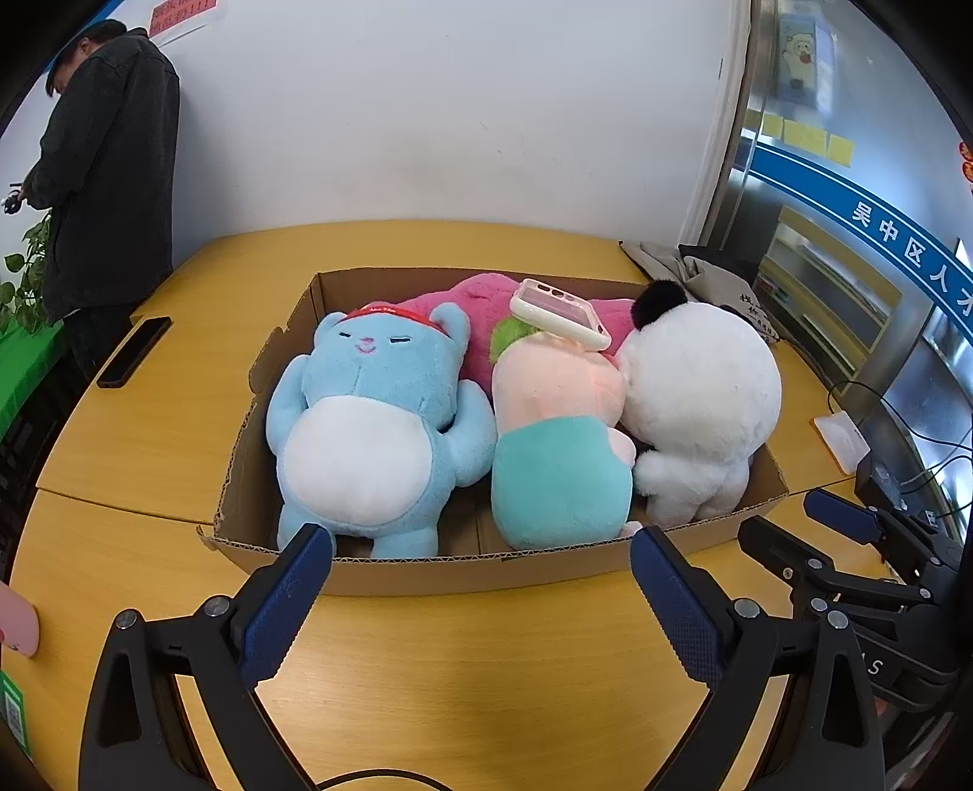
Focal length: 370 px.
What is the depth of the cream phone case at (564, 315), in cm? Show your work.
Physical size: about 7.0 cm
Edges: (513, 294), (609, 334)
Size in the image = sqrt((609 - 513)^2 + (334 - 294)^2) = 104 px
Distance = focal length * physical size / size in the image = 370 * 7.0 / 104 = 24.9 cm
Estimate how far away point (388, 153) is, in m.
0.675
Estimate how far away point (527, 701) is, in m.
0.197
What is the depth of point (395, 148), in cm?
67.0
